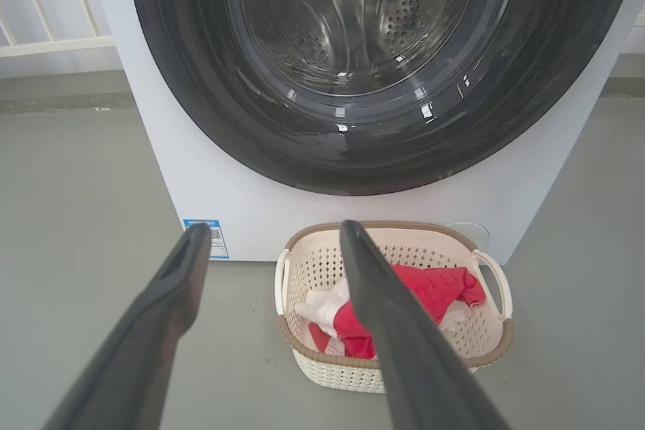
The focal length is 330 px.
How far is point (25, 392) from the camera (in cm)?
54.7
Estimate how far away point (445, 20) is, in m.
0.387
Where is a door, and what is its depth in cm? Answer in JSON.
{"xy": [315, 159], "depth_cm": 46.2}
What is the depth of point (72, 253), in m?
0.792
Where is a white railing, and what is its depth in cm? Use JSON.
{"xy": [9, 49], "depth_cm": 131.9}
